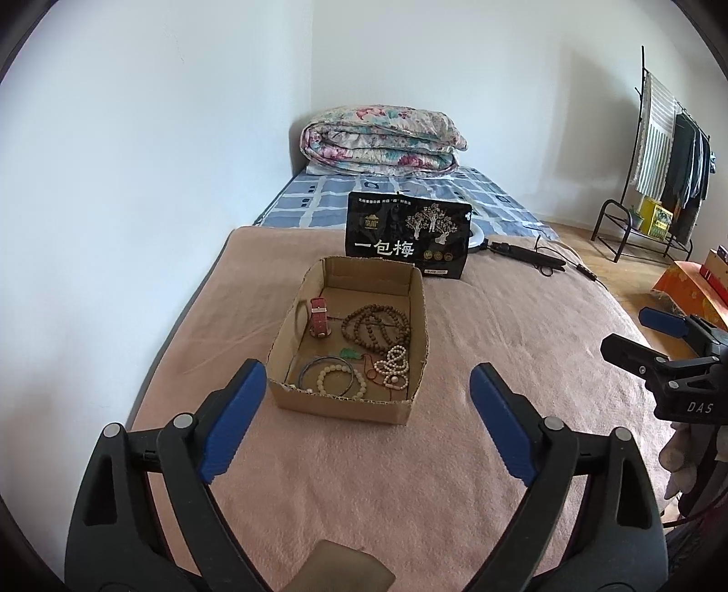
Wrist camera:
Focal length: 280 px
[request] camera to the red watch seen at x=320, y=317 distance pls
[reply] 36.9 cm.
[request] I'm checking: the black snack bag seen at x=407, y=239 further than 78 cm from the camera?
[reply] No.
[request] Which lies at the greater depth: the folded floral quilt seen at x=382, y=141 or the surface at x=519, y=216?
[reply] The folded floral quilt seen at x=382, y=141.
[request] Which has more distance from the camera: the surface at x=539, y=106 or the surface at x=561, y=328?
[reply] The surface at x=539, y=106.
